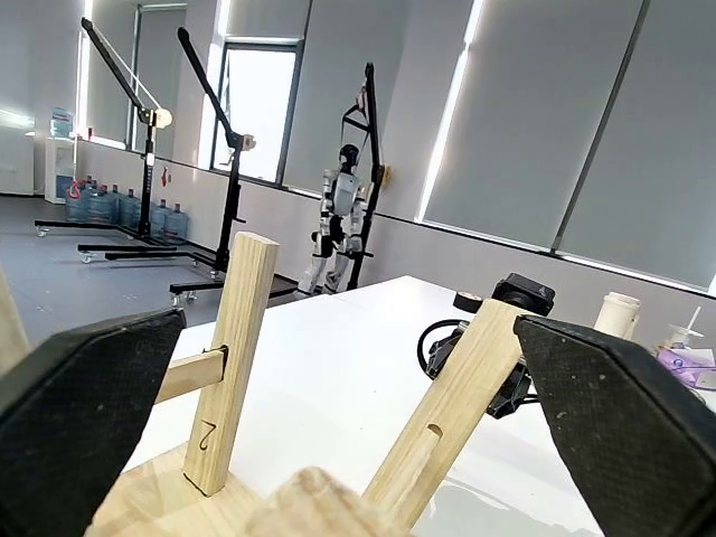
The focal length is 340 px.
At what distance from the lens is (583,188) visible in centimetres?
214.9

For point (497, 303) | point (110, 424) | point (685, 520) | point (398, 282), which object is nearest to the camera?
point (685, 520)

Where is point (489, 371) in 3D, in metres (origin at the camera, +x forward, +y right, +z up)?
(0.208, 0.081, -0.048)

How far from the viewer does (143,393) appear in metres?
0.080

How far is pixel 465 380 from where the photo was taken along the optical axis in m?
0.213

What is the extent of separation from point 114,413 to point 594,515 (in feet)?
0.325

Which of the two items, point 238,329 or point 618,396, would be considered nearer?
point 618,396

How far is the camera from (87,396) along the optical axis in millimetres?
63

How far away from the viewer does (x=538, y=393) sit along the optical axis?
88mm

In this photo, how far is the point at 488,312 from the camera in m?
0.214

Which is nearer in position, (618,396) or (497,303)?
(618,396)

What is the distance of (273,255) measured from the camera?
0.770ft

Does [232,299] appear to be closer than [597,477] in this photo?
No

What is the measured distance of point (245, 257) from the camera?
0.767 feet

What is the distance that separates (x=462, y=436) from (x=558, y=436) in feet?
0.502

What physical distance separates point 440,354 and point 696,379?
1.105 m

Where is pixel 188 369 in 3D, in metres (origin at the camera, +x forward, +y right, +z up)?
(0.223, -0.111, -0.050)

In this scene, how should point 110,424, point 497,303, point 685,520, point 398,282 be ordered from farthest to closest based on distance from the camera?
point 398,282, point 497,303, point 110,424, point 685,520

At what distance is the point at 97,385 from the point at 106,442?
0.042 ft

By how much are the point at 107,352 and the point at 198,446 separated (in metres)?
0.265

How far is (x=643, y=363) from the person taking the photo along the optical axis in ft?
0.204

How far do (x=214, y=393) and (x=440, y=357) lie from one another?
177 mm

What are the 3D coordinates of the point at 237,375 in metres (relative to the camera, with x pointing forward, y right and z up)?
(0.260, -0.092, -0.063)
